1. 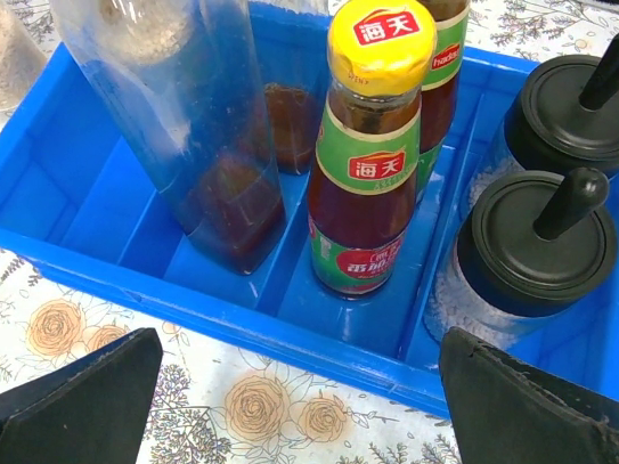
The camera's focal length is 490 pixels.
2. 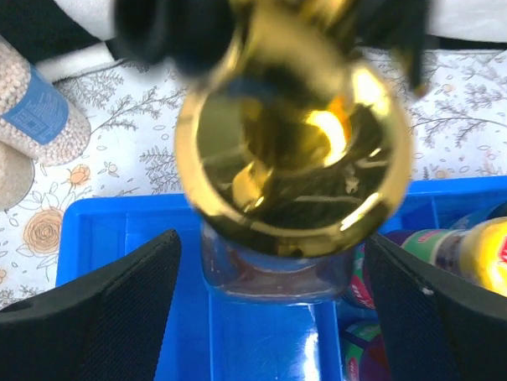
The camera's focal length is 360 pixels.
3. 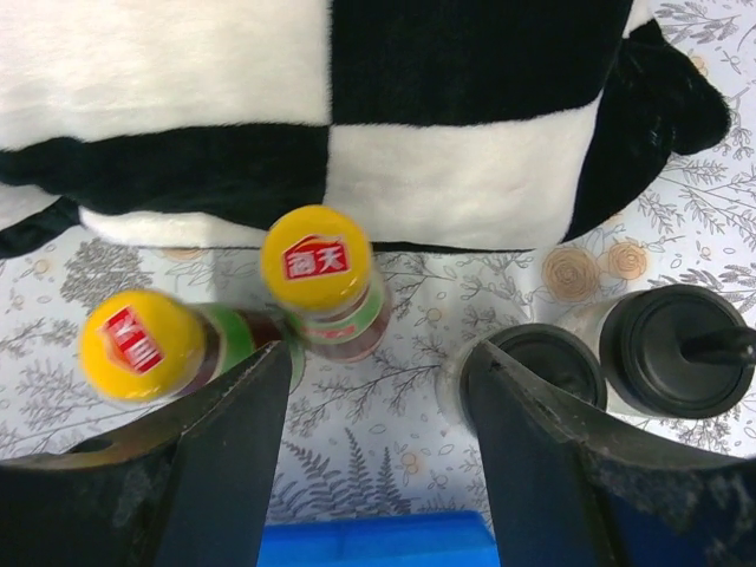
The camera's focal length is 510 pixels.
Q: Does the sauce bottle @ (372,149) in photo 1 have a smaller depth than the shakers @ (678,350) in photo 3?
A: Yes
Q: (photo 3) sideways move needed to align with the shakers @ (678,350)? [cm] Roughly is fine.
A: 13 centimeters right
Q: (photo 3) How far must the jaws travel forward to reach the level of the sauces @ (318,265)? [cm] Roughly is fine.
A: 2 centimeters
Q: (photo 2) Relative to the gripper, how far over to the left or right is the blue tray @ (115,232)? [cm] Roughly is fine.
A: 13 centimeters left
